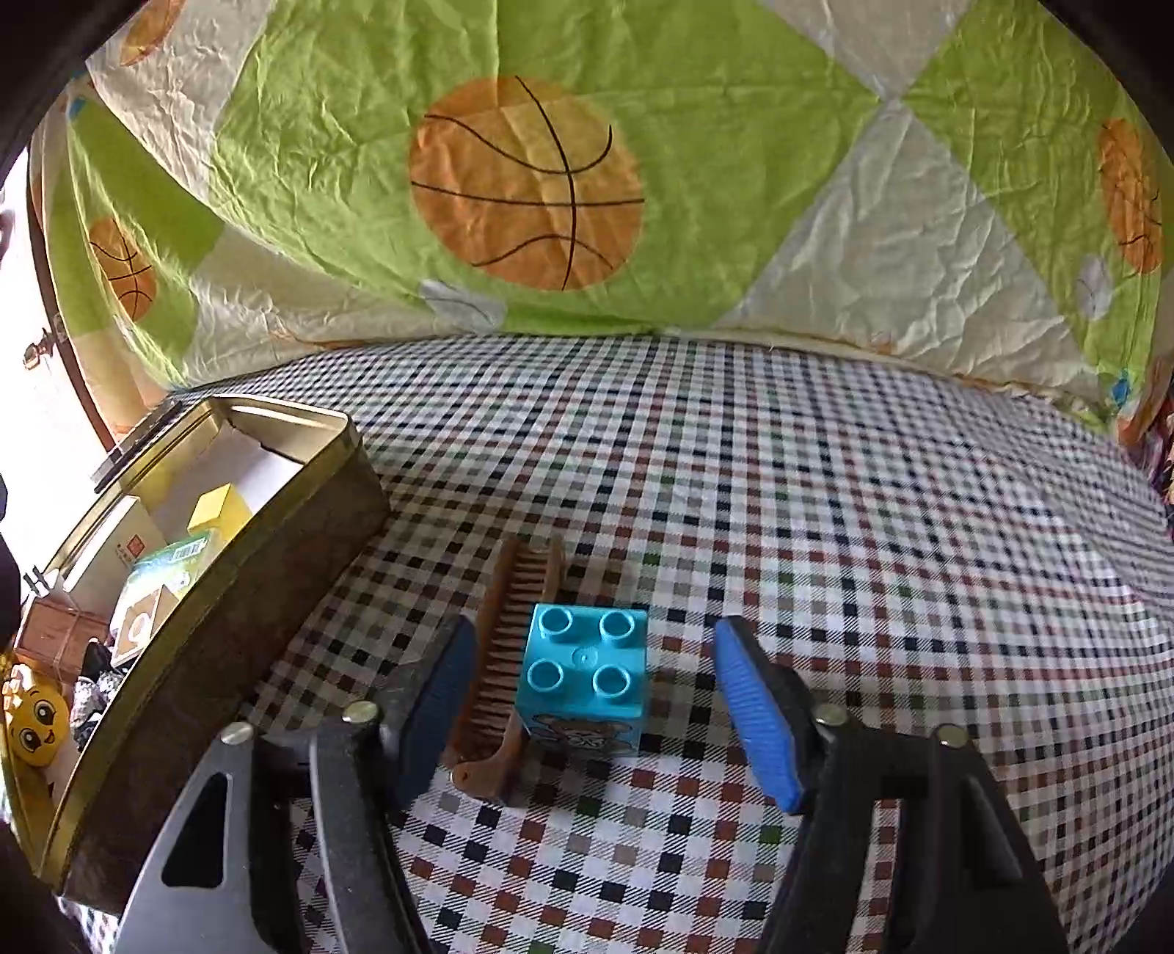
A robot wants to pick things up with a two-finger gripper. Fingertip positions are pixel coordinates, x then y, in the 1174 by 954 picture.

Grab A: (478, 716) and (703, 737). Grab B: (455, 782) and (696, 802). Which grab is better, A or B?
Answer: A

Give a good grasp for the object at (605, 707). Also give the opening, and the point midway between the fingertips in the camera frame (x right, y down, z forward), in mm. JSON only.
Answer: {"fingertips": [[503, 692], [681, 703]], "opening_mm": 54, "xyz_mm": [0, 58, 126]}

